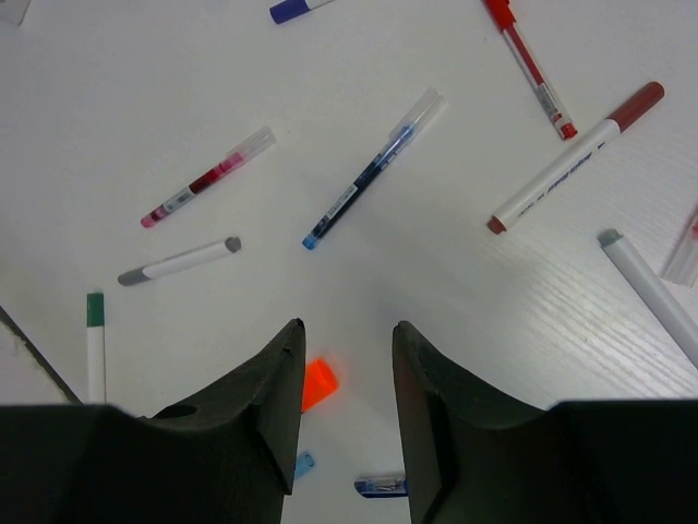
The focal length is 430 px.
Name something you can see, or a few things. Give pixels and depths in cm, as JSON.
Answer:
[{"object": "green-capped marker", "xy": [96, 344], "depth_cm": 38.0}, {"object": "blue pen", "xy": [371, 176], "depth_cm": 30.0}, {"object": "red pen", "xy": [531, 68], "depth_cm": 26.7}, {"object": "grey-tipped marker", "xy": [180, 263], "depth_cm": 35.5}, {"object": "brown-capped marker", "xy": [573, 163], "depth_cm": 25.7}]

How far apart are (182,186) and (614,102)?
0.322 m

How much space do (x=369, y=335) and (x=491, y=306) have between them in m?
0.085

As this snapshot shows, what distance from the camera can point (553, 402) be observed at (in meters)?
0.261

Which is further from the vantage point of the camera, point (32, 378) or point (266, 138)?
point (32, 378)

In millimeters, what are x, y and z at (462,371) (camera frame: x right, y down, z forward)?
(24, 24, 97)

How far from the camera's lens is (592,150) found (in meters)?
0.254

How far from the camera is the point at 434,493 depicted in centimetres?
7.7

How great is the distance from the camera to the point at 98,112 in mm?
398

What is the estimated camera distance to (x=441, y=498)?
73 mm

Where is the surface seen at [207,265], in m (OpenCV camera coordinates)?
(-0.122, -0.001, 0.351)

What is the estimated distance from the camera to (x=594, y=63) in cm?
26.0

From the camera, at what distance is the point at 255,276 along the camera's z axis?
0.334 meters

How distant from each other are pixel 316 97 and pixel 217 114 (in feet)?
0.294

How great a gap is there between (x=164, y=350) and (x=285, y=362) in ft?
0.983

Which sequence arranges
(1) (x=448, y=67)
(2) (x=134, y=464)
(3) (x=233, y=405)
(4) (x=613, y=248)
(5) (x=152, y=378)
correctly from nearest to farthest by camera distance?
(2) (x=134, y=464) → (3) (x=233, y=405) → (4) (x=613, y=248) → (1) (x=448, y=67) → (5) (x=152, y=378)

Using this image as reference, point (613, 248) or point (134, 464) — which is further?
point (613, 248)

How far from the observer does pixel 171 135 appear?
367mm
